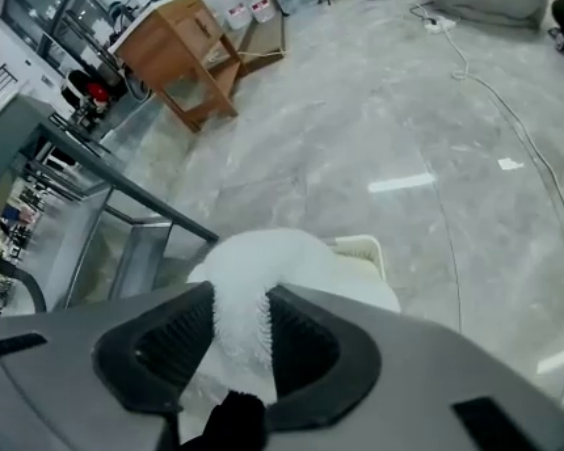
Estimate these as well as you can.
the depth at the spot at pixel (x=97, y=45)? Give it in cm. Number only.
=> 187.4
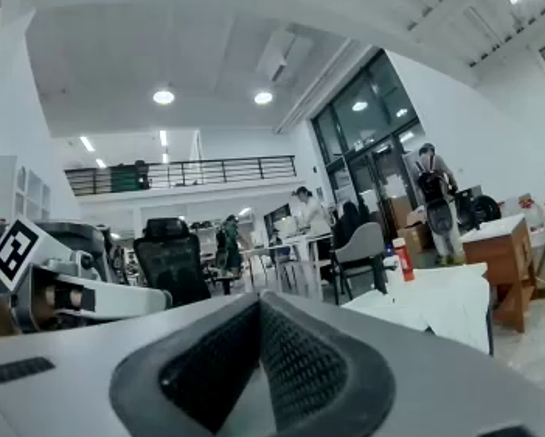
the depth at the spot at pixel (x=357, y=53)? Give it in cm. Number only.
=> 466.6
